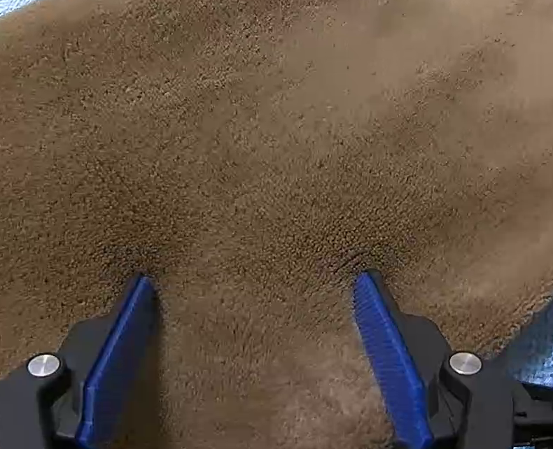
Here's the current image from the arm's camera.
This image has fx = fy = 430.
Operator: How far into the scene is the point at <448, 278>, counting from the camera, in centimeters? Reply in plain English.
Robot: Along the camera's viewing axis, the point at <448, 278> is 11.5 centimeters out.
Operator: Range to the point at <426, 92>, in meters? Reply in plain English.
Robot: From where the picture was taken, the point at <426, 92> is about 0.132 meters away.
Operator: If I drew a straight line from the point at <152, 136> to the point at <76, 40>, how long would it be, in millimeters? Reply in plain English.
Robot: Measured point to point, the point at <152, 136> and the point at <76, 40> are 47 millimeters apart.
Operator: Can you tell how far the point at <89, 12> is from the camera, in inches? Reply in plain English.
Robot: In camera coordinates, the point at <89, 12> has a depth of 4.9 inches.
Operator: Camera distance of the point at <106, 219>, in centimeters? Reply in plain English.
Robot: In this image, the depth of the point at <106, 219> is roughly 11.0 centimeters.
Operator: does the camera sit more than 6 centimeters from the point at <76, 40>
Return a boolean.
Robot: true
